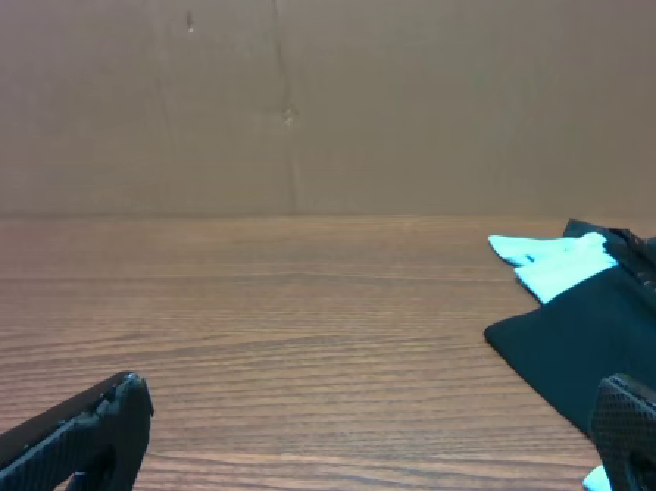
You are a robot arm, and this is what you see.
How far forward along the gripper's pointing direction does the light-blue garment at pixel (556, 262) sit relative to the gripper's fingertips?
Approximately 35.5 centimeters.
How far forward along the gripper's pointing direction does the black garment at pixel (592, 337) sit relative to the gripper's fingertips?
Approximately 23.8 centimeters.
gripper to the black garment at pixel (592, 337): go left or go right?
I'd say right.
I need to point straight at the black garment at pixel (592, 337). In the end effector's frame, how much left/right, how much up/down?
The alignment correction needed for the black garment at pixel (592, 337) in the gripper frame is 17.5 centimeters right and 16.9 centimeters down.
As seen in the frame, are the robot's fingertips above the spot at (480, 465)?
Yes.
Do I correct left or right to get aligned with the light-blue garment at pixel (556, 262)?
Looks like right.
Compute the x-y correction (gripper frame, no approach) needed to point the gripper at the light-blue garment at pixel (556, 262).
The gripper should go 18.7 centimeters right and 16.5 centimeters down.
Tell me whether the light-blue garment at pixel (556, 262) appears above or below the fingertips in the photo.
The light-blue garment at pixel (556, 262) appears above the fingertips in the photo.
